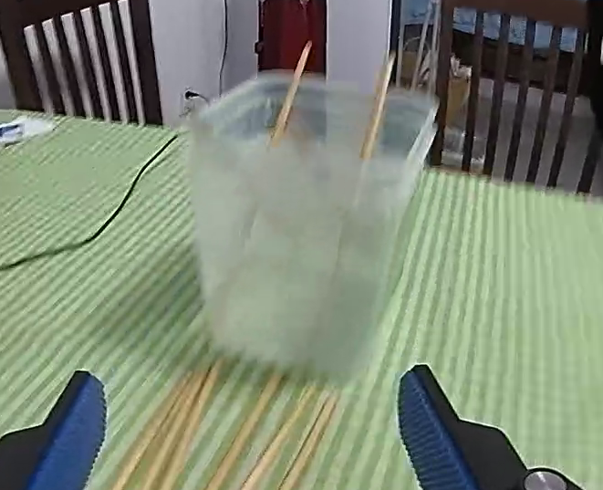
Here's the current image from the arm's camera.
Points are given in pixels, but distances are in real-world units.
Calculate the distance from the point at (408, 70) to the point at (358, 332).
220.9 cm

What's the range from the camera to the point at (17, 50)?
82.7 cm

Checking: how far is the point at (408, 70) from my camera right now?
237.6 cm

Which is closer to where the photo was taken from, the point at (284, 211) or the point at (594, 339)?
The point at (284, 211)

Say the depth of the point at (218, 19).
190.0 cm

please estimate depth for the point at (358, 332)
37.3 cm

20 cm — is the point at (239, 210) closer than that to the camera? (Y/N)
N

